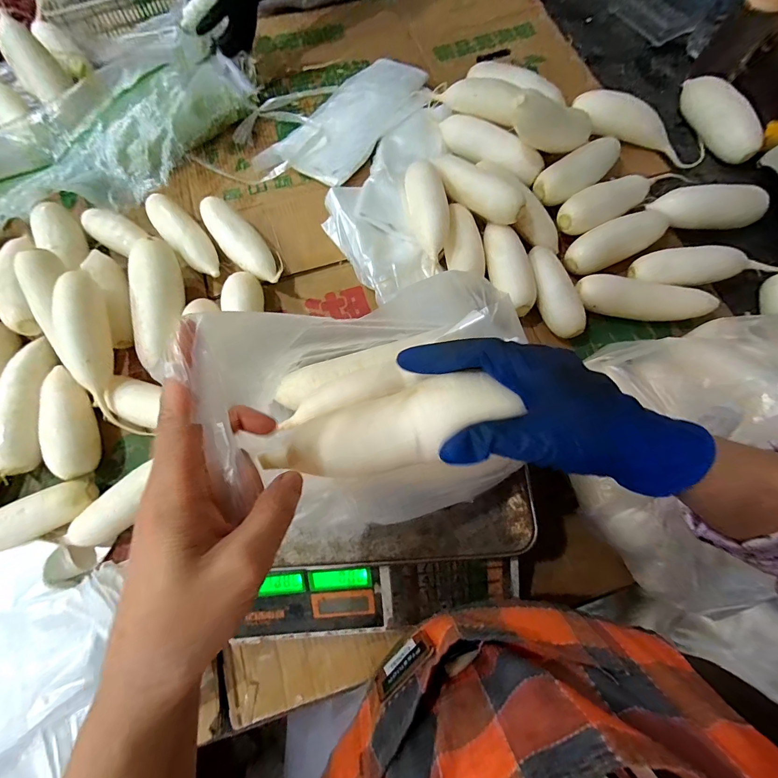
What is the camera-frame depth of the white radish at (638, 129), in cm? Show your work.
Edges: (573, 100), (705, 154)
Actual size across the view ≈ 24.1 cm
Size in the image = √((705 - 573)² + (154 - 100)²) = 143 px
Focal length ≈ 360 px
Distance from the camera = focal length × actual size / size in the image = 360 × 24.1 / 143 = 60.7 cm
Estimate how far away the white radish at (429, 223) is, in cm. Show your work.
Edges: (417, 161), (438, 271)
Actual size across the view ≈ 16.3 cm
Size in the image = √((438 - 417)² + (271 - 161)²) = 112 px
Distance from the camera = focal length × actual size / size in the image = 360 × 16.3 / 112 = 52.4 cm
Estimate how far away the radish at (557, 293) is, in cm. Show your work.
Edges: (534, 246), (575, 337)
Actual size across the view ≈ 14.3 cm
Size in the image = √((575 - 534)² + (337 - 246)²) = 100 px
Distance from the camera = focal length × actual size / size in the image = 360 × 14.3 / 100 = 51.5 cm
